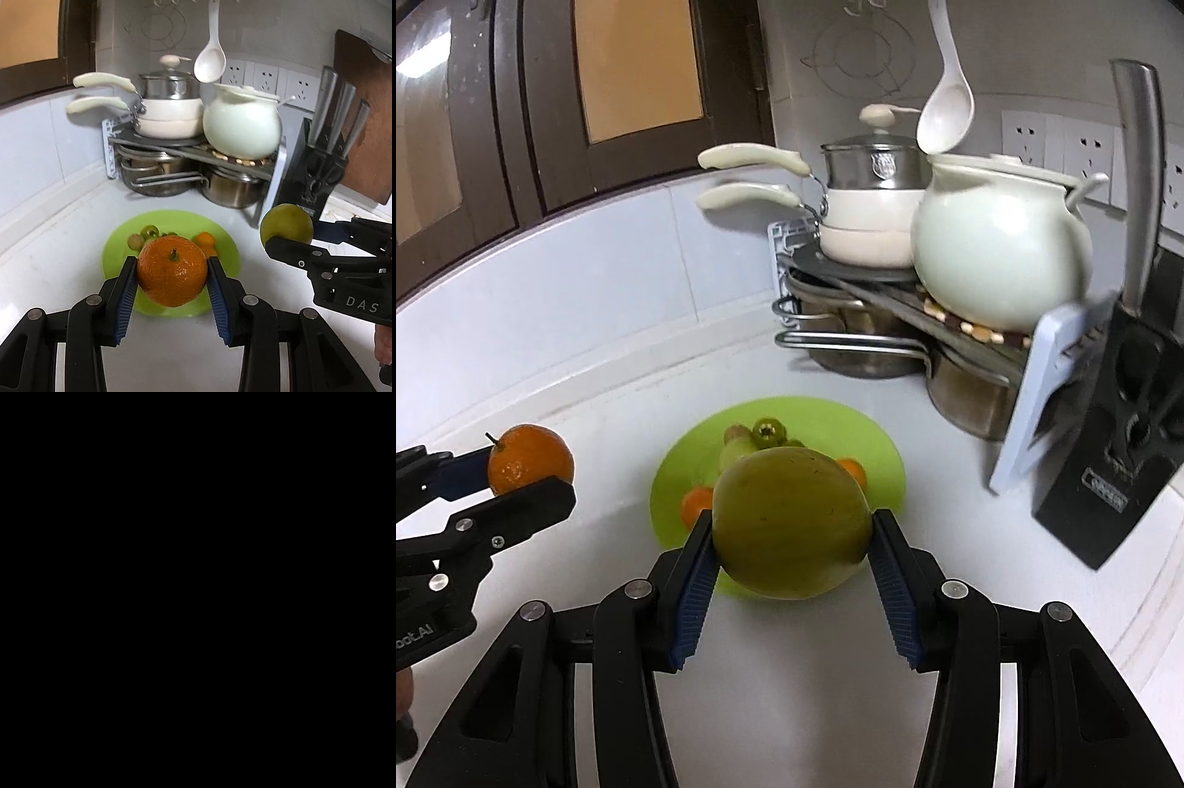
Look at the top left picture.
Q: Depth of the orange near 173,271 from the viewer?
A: 9.4 cm
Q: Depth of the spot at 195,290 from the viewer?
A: 9.9 cm
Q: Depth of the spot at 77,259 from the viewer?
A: 29.5 cm
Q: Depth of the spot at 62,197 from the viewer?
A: 39.1 cm
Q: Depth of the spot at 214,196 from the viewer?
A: 46.1 cm
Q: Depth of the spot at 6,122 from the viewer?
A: 22.6 cm
